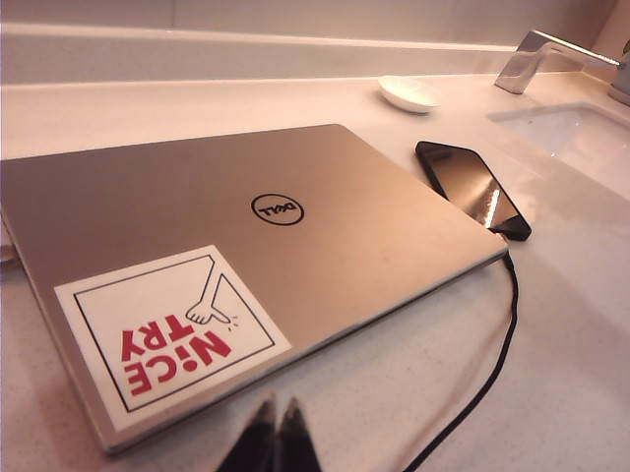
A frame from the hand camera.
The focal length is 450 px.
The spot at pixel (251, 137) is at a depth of 16.4 inches.
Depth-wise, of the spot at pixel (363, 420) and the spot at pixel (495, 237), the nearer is the spot at pixel (363, 420).
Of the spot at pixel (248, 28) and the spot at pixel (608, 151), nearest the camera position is the spot at pixel (248, 28).
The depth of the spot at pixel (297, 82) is 24.5 inches.
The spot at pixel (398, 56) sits 28.8 inches from the camera.
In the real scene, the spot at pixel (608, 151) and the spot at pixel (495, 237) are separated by 19.4 inches, point to point.
